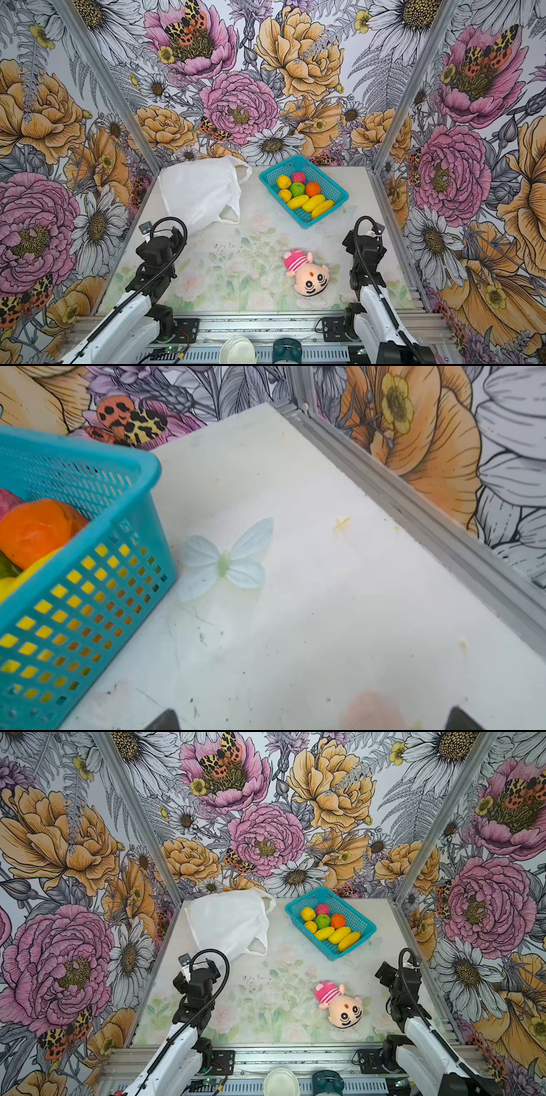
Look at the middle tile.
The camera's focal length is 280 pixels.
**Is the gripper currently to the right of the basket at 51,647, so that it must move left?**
Yes

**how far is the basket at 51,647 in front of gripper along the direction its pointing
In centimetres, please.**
7.5

